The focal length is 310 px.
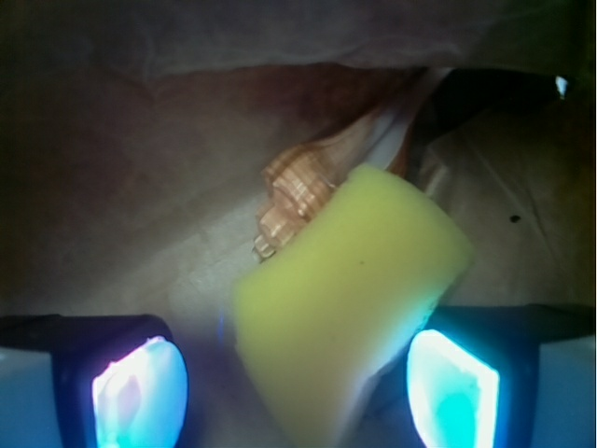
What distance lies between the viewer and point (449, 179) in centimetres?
9.8

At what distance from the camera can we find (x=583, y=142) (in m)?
0.083

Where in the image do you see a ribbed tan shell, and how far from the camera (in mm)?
[294, 196], 80 mm

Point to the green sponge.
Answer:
(350, 300)

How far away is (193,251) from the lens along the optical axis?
0.100m

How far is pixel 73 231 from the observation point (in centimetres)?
9.3

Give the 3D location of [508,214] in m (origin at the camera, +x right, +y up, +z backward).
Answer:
(0.072, 0.005, -0.095)

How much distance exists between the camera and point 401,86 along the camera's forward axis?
0.300 feet

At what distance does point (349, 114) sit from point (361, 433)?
0.095 m

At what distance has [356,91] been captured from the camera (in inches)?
3.71

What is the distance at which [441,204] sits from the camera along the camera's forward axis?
0.097 metres

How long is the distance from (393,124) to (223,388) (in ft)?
0.306

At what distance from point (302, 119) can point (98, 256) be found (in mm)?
78

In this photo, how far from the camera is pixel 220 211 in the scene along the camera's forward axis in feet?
0.333

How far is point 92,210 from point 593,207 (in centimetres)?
15.6

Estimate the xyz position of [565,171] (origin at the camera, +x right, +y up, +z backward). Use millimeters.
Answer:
(87, 18, -87)
